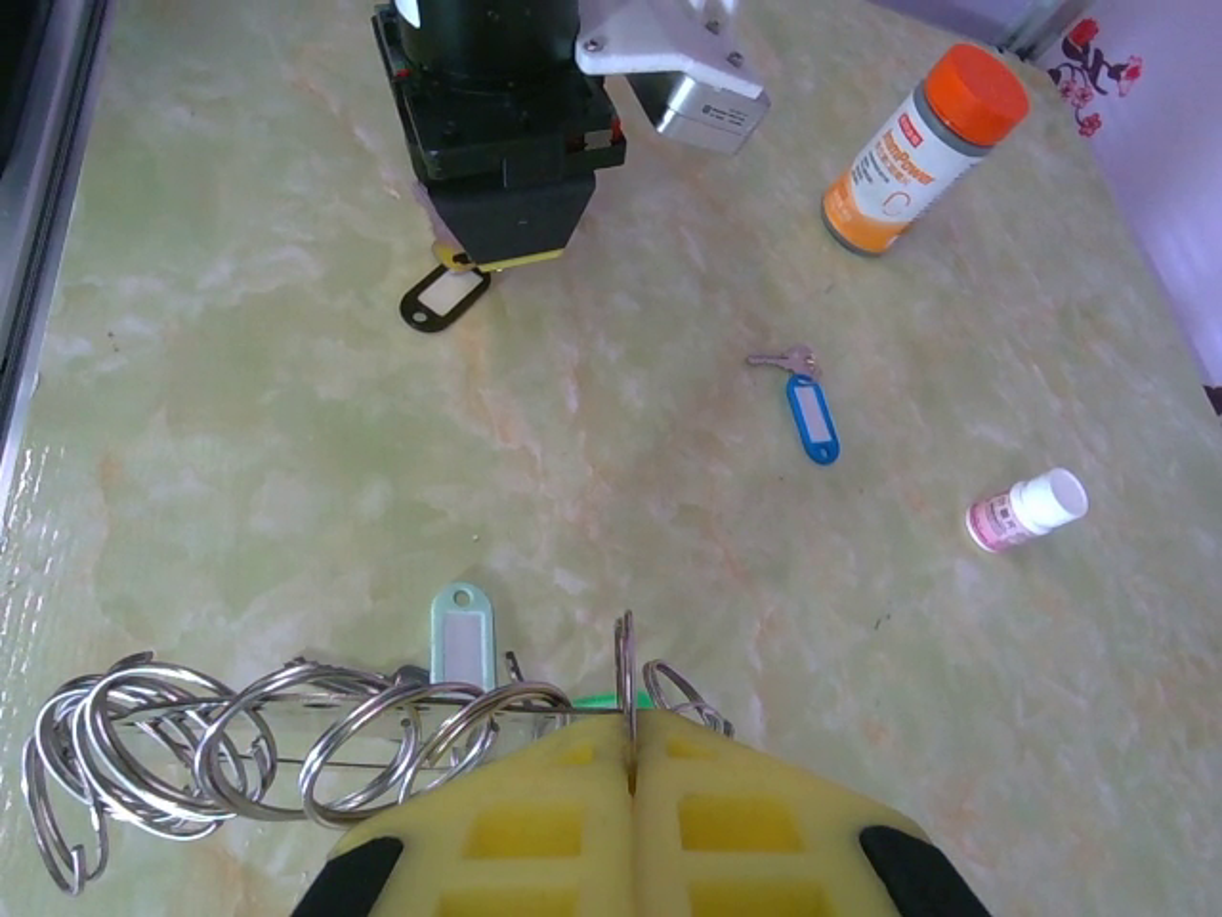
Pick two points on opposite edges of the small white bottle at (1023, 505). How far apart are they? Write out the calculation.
Physical size ≈ 2.6 cm
Edge pixels: (1015, 483), (1036, 535)
Size in the image = √((1036 - 1015)² + (535 - 483)²) = 56 px
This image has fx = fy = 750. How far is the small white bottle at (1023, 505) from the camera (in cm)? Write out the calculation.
Distance = focal length · physical size / size in the image = 750 · 2.6 / 56 = 34.8 cm
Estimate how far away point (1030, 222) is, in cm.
55.1
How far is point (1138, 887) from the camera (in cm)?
33.6
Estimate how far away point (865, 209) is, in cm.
42.2
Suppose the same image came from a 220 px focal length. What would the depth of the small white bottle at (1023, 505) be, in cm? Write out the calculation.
Distance = focal length · physical size / size in the image = 220 · 2.6 / 56 = 10.2 cm
